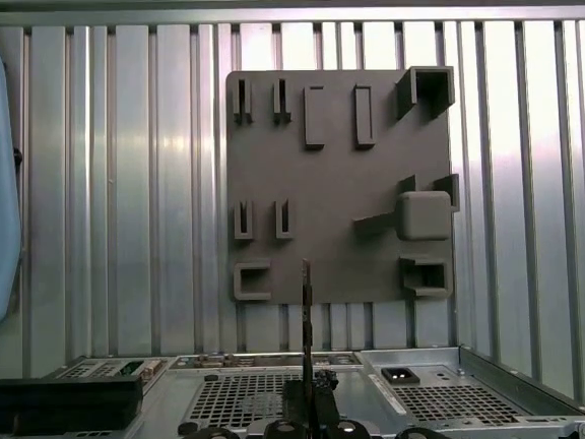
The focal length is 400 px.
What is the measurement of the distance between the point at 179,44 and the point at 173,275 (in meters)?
0.220

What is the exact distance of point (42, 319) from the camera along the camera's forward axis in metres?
0.359

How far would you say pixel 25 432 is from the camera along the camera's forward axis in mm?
205

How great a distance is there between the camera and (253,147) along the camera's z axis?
37.5 centimetres

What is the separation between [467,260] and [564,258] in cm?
9.4

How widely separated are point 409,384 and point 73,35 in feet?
1.427

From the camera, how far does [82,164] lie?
37.0cm

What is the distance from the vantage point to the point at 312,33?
391 millimetres

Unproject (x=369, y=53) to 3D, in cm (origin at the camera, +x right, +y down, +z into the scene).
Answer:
(7.4, -16.0, 39.2)

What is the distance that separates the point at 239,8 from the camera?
0.389 meters

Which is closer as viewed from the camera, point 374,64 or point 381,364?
point 381,364

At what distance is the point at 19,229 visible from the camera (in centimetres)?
33.6

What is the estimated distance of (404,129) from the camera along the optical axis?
0.382 m

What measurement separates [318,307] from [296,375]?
84 millimetres

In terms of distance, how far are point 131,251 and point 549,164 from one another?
406 millimetres

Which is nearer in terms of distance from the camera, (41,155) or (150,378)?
(150,378)

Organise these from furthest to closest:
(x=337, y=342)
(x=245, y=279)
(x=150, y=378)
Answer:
1. (x=337, y=342)
2. (x=245, y=279)
3. (x=150, y=378)

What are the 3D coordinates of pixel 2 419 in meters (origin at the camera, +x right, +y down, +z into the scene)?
(-0.158, 0.109, 0.209)

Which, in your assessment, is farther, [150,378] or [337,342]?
[337,342]

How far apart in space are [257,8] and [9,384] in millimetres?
367

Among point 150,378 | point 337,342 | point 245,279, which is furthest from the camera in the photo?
point 337,342

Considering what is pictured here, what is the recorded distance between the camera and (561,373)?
0.377 metres

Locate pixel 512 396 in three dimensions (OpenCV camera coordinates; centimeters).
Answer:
(15.3, 12.3, 27.7)
